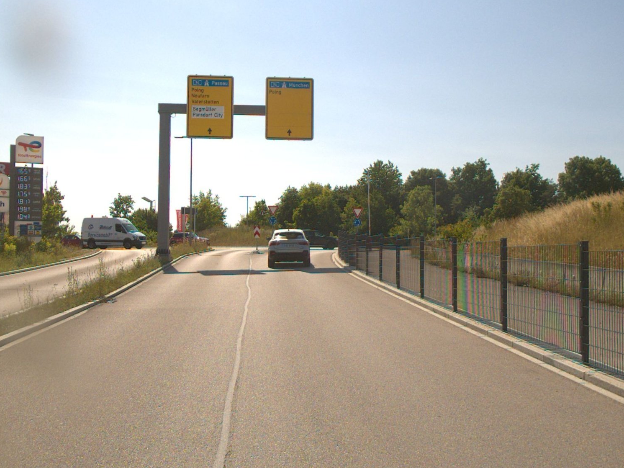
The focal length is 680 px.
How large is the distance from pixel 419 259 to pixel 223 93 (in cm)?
2045

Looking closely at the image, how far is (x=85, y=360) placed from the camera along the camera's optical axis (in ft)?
27.2

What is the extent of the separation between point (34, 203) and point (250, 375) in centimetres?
3062

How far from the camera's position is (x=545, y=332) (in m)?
10.8

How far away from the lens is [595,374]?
7.30 metres

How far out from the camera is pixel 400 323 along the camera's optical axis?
11505 millimetres

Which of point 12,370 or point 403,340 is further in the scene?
point 403,340

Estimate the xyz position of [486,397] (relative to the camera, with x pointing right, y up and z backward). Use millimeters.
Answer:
(1647, -1463, -6444)

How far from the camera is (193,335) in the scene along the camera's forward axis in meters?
10.2

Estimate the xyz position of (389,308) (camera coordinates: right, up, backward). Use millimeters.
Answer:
(1590, -1445, -13889)

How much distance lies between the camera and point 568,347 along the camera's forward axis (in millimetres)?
8761

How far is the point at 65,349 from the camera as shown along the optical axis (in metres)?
9.10

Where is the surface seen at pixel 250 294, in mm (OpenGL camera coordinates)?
(-1551, -1458, -17067)

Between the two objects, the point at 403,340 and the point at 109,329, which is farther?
the point at 109,329

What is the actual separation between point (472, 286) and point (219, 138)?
17808mm

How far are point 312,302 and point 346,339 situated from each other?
508 centimetres

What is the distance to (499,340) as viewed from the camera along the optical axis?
989 centimetres

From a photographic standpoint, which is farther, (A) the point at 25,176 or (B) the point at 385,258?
(A) the point at 25,176

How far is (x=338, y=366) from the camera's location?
25.9 feet

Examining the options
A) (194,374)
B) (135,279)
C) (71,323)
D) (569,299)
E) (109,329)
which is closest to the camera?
(194,374)

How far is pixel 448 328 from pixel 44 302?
9173mm

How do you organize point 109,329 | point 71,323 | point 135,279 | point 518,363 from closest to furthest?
point 518,363 < point 109,329 < point 71,323 < point 135,279

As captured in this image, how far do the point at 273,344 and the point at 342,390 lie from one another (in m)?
2.91
